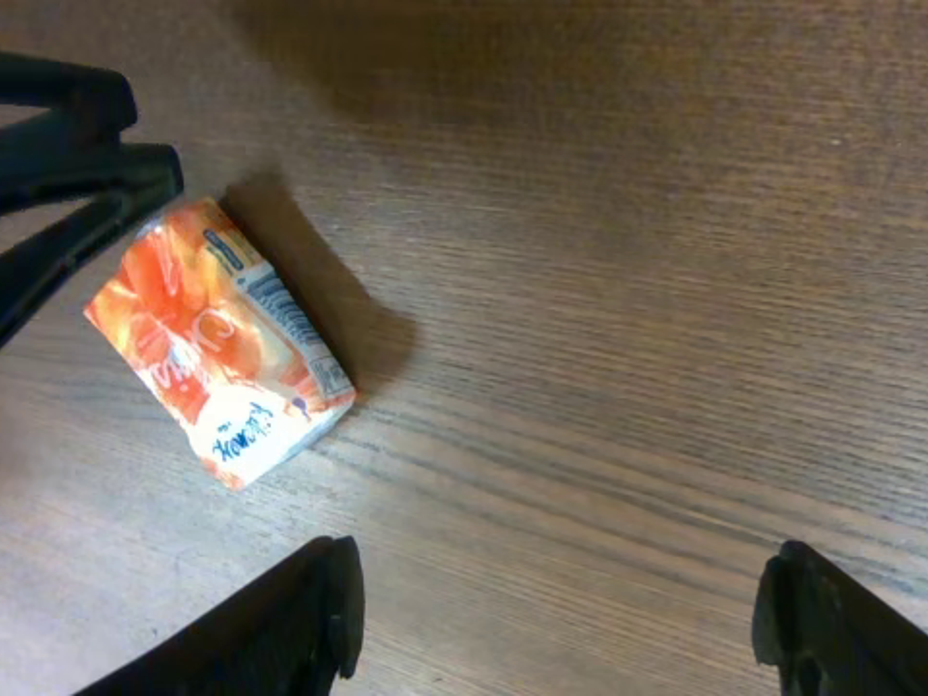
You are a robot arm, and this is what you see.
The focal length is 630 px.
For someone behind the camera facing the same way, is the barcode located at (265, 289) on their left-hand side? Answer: yes
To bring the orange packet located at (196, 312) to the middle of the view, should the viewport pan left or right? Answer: left
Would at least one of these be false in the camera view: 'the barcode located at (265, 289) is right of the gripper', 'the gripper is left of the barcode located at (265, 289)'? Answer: yes
